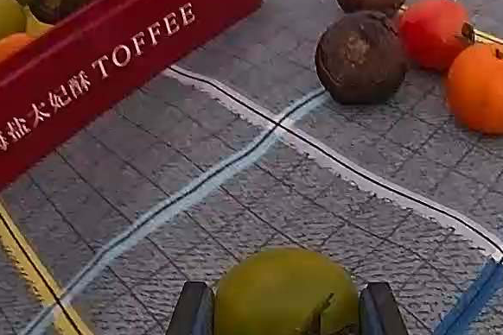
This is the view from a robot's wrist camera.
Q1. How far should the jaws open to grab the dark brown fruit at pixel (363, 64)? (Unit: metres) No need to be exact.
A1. 0.04 m

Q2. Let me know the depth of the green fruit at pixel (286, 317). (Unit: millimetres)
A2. 110 mm

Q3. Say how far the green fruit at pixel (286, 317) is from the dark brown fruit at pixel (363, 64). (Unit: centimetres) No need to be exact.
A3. 12 cm

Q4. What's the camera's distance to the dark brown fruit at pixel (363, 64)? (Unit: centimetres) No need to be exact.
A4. 20 cm

